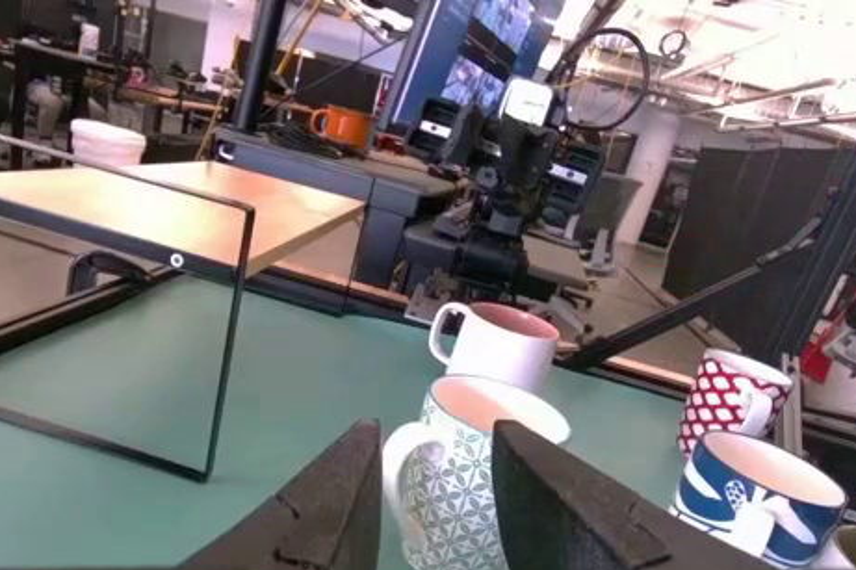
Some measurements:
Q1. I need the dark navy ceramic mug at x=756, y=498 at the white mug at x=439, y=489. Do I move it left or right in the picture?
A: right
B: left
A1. B

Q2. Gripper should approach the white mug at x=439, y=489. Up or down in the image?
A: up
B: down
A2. B

